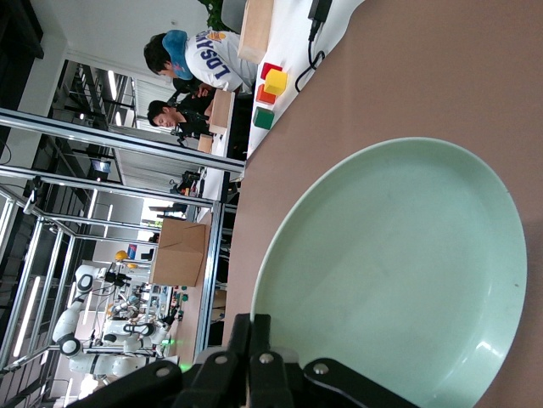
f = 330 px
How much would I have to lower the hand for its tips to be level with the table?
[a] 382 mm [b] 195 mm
b

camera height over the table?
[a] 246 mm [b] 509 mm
a

